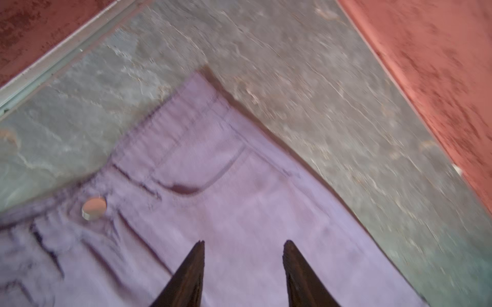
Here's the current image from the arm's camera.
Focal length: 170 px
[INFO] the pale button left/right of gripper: left
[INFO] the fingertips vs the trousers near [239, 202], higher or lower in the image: lower
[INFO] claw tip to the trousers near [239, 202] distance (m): 0.118
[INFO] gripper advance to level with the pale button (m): 0.070
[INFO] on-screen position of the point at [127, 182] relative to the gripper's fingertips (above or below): above
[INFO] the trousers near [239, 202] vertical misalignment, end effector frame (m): 0.060 down
